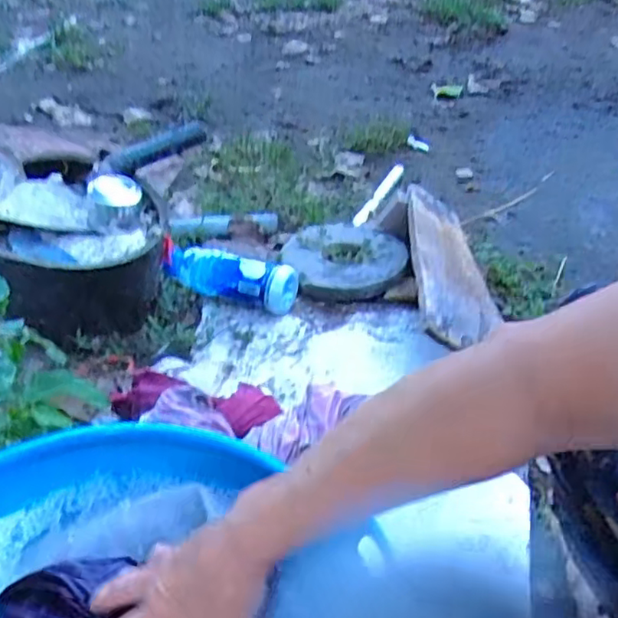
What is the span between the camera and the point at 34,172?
0.922m

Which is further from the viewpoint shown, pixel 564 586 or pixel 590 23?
pixel 590 23

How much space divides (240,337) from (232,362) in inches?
1.95

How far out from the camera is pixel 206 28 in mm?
2268

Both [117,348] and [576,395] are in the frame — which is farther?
[117,348]

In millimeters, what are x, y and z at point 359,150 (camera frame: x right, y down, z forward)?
(123, -377, 1473)

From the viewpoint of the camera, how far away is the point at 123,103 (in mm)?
1742

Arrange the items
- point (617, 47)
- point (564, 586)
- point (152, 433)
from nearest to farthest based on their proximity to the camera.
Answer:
point (152, 433)
point (564, 586)
point (617, 47)

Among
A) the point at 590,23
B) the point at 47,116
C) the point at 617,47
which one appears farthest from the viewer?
the point at 590,23

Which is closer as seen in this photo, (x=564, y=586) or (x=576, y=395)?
(x=576, y=395)

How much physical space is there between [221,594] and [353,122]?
1.381m

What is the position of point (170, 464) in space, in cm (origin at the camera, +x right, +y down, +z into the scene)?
(-11.7, 13.3, 52.3)

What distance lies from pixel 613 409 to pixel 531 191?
114.8 centimetres

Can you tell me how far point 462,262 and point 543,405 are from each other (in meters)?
0.703

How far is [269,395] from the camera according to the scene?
77.5 centimetres

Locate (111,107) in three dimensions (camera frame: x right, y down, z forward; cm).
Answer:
(-54.2, -55.4, 173.5)

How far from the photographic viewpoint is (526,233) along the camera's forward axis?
1170 mm

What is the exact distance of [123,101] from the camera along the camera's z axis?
68.74 inches

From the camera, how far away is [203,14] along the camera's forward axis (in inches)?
92.69

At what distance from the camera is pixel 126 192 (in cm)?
79.5

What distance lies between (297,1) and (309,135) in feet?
3.804

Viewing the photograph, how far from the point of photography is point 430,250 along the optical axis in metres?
0.899

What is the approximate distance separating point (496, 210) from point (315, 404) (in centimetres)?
76.8
